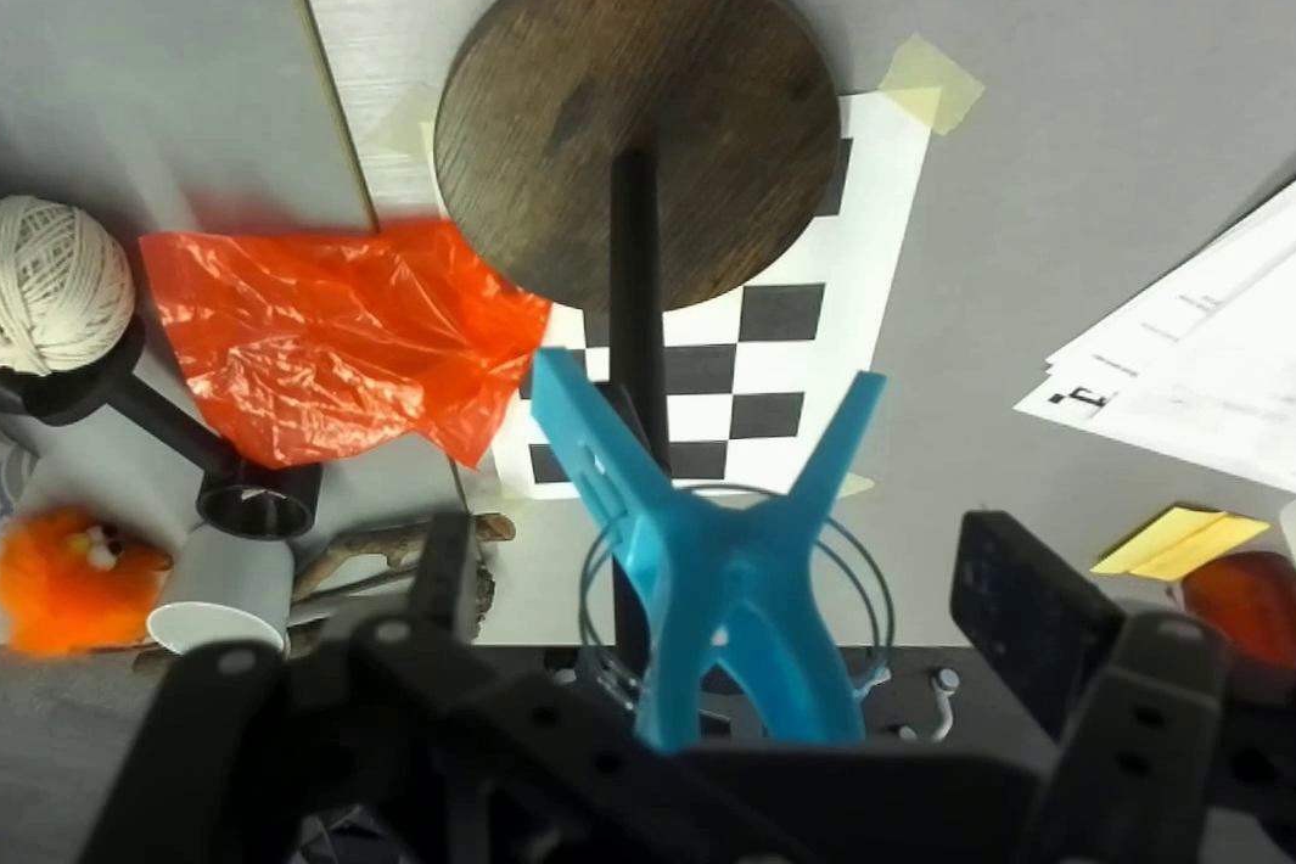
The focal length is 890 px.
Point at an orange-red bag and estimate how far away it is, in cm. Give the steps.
Pixel: (353, 338)
Endpoints: (177, 356), (540, 339)
Size in the image = √((540 - 177)² + (356 - 339)²) = 363 px
Real size ≈ 18.6 cm
Depth = focal length · real size / size in the image = 890 · 18.6 / 363 = 45.6 cm
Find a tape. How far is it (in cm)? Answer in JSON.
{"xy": [926, 83], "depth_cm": 35.8}
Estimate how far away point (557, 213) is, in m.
0.40
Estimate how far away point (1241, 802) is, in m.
0.12
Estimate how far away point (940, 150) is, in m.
0.38
